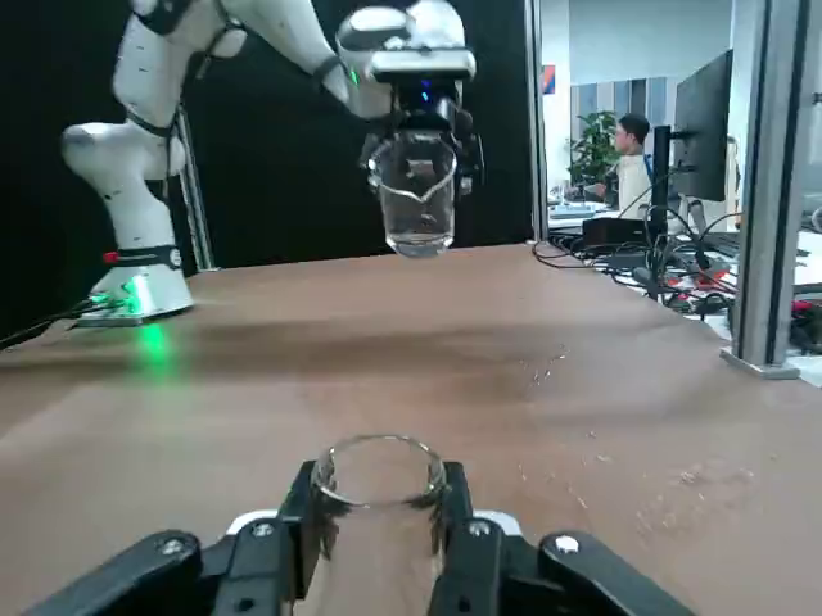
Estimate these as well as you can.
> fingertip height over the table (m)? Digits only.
0.141
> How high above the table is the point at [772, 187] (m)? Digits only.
0.197
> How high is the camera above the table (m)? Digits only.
0.231
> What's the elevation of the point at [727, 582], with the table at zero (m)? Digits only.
0.000
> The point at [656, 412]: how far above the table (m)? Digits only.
0.000
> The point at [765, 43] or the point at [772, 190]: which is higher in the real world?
point at [765, 43]
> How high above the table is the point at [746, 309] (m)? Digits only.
0.067
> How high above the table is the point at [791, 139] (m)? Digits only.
0.242
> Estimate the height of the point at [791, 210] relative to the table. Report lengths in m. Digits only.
0.173
